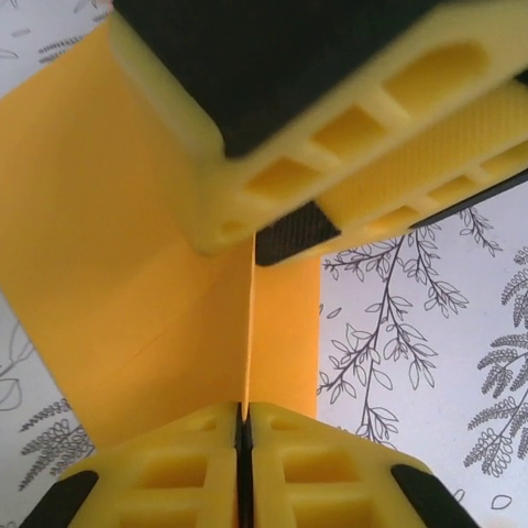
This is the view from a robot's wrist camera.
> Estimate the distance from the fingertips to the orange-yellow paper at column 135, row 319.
That's about 4.6 cm.
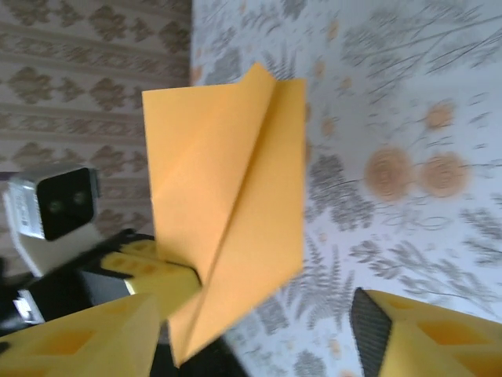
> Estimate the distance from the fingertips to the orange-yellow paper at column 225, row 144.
That's about 8.8 cm.
